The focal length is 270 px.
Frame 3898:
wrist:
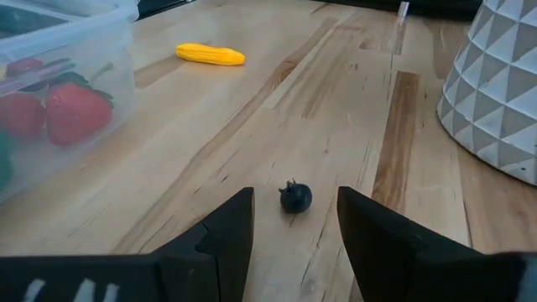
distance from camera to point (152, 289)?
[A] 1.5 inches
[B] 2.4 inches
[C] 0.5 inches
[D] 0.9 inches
A

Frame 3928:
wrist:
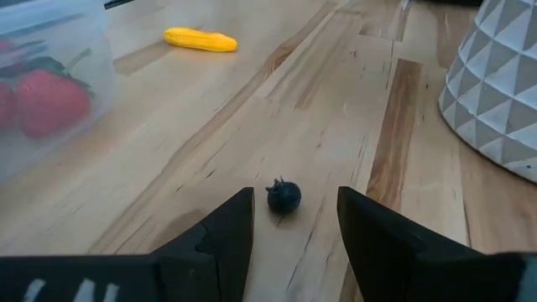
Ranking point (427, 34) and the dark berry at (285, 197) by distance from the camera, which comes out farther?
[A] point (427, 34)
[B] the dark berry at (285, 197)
A

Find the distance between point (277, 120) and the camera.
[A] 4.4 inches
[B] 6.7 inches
B

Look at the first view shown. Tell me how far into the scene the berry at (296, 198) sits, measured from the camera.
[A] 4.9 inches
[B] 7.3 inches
A

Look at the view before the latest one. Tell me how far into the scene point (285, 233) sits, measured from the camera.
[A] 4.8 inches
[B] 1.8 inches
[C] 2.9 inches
A

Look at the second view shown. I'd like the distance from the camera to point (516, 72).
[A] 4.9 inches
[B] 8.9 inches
A

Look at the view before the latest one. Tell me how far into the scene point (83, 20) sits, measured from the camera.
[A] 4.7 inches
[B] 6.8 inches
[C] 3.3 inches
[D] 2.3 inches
A

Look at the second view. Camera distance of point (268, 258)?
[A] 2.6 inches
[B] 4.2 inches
B

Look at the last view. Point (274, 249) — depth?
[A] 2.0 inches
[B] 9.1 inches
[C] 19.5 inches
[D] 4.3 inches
D

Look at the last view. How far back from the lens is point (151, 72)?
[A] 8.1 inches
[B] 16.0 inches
A

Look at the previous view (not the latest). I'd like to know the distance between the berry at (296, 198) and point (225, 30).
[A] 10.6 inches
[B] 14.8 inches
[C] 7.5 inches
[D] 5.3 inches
A

